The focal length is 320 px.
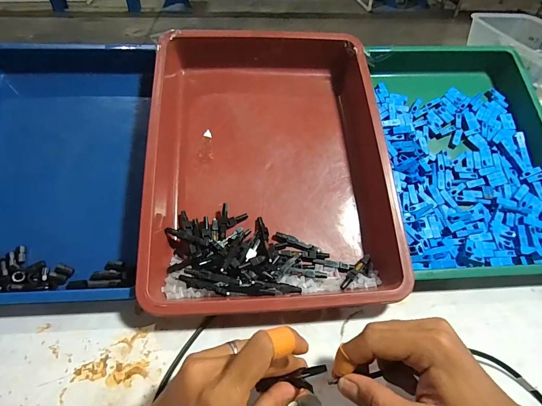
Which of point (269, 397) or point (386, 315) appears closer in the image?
point (269, 397)

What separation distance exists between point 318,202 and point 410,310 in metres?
0.15

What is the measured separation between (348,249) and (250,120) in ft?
0.68

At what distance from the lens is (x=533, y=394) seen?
288mm

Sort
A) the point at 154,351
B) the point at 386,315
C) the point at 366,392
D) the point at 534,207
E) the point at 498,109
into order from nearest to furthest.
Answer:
the point at 366,392 < the point at 154,351 < the point at 386,315 < the point at 534,207 < the point at 498,109

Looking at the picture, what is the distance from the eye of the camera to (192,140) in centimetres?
40.9

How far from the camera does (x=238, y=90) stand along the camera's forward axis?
0.44 metres

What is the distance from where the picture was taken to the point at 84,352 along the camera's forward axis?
0.969 ft

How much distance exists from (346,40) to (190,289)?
367 mm

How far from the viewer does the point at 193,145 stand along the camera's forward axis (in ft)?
1.33

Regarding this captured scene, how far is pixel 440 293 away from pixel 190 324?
0.27m

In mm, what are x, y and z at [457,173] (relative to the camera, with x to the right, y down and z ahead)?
(237, -38, 416)

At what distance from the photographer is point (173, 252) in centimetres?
35.4

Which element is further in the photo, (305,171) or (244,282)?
(305,171)

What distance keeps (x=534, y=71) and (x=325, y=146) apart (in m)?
0.34

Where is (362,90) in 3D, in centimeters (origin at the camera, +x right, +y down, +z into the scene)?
(11.5, -14.2, 40.8)

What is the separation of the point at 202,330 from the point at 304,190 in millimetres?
197

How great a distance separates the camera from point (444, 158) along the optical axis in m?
0.42

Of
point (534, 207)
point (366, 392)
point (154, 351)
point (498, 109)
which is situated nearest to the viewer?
point (366, 392)

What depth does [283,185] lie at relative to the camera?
1.312 ft

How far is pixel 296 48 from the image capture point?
3.688ft

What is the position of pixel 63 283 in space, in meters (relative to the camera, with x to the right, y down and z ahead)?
(-0.219, 0.085, 0.336)

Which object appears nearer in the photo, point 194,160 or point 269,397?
point 269,397
